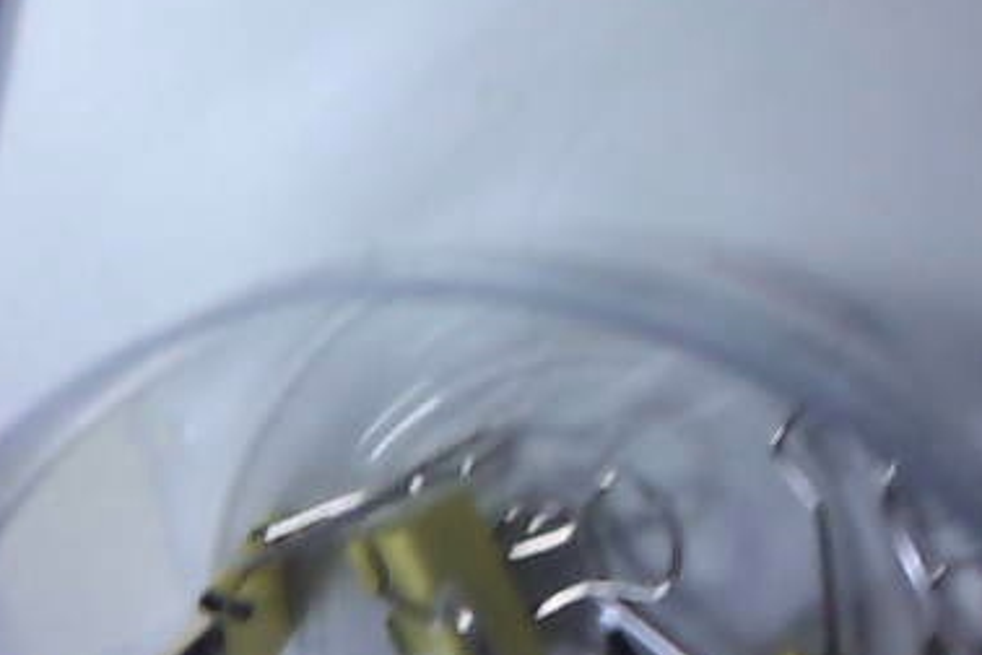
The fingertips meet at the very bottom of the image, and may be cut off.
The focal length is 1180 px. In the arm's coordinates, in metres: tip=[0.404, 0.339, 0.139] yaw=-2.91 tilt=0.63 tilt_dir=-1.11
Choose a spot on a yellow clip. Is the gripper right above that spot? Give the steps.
Yellow clip: pixel (432, 565)
Going straight down, the gripper lands at: (524, 528)
Error right in the picture ≈ -0.008 m
Error up in the picture ≈ -0.002 m
Picture right, in the arm's axes = (cos(yaw), sin(yaw)) = (cos(-2.91), sin(-2.91)) = (-0.973, -0.230)
Picture up, in the arm's axes = (-sin(yaw), cos(yaw)) = (0.230, -0.973)
Move = error right × picture right + error up × picture up = -0.008 × (-0.973, -0.230) + (-0.002) × (0.230, -0.973) = (0.007, 0.004) m
Target = tip + move = (0.404, 0.339) + (0.007, 0.004) = (0.411, 0.343) m
Length of the move = √(0.007² + 0.004²) = 0.008 m
Lined up (within 0.02 m)? 0.008 < 0.02, so yes
